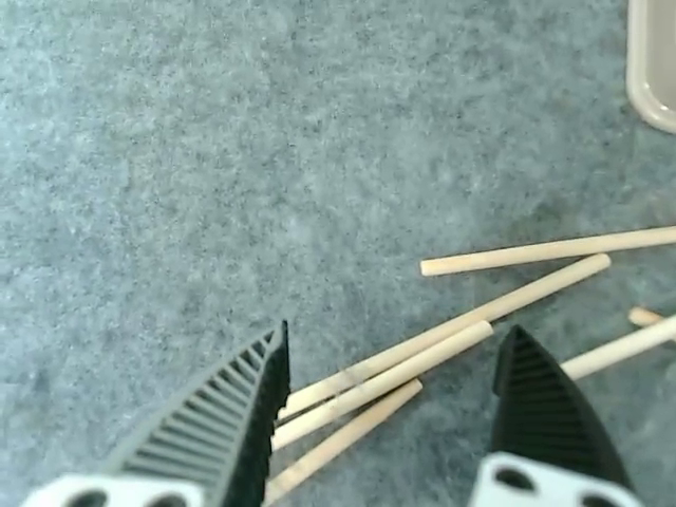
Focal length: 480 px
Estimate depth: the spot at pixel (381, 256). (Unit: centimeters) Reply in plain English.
From the lens, the spot at pixel (381, 256) is about 16.8 centimeters away.
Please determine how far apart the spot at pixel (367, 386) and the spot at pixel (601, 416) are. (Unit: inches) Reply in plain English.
In the real scene, the spot at pixel (367, 386) and the spot at pixel (601, 416) are separated by 2.9 inches, point to point.
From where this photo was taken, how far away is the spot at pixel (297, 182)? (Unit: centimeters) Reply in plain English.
The z-distance from the camera to the spot at pixel (297, 182) is 17.9 centimeters.
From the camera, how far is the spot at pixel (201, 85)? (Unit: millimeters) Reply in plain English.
Seen from the camera, the spot at pixel (201, 85) lies at a depth of 194 millimeters.
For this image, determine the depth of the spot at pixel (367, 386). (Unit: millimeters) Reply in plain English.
From where the picture was taken, the spot at pixel (367, 386) is about 154 millimeters away.
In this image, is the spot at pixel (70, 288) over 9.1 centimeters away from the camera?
yes
